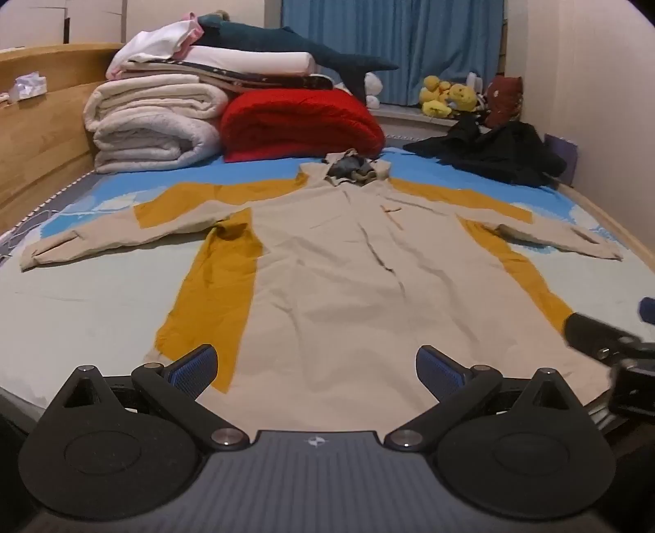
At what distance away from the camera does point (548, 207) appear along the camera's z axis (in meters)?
0.80

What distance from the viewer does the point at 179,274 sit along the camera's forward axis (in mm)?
462

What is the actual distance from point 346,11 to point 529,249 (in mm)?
2078

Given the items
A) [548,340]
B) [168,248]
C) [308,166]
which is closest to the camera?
[548,340]

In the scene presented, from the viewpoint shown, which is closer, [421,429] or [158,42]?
[421,429]

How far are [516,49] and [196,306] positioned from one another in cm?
211.7

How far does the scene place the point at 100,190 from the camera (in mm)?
843

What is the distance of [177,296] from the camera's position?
0.39 m

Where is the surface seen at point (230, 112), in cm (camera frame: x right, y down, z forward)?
(-30.7, -55.7, 92.3)

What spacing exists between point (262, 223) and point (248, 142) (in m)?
0.58

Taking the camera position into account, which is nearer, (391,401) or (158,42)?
(391,401)

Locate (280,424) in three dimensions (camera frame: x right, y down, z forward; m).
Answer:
(-0.036, 0.142, 0.261)

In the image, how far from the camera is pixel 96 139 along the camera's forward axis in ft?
2.98

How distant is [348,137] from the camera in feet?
3.29

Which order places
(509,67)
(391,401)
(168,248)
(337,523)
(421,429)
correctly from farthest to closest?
(509,67) → (168,248) → (391,401) → (421,429) → (337,523)

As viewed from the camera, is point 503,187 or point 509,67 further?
point 509,67

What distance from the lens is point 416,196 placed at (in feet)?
2.42

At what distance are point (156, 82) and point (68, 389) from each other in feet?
4.01

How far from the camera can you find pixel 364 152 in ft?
3.42

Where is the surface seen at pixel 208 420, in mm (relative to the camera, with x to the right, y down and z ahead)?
(-26, 35, 63)

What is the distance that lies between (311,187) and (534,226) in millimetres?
597

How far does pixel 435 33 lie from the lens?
162.3 cm

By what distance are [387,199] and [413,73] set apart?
1.80 metres
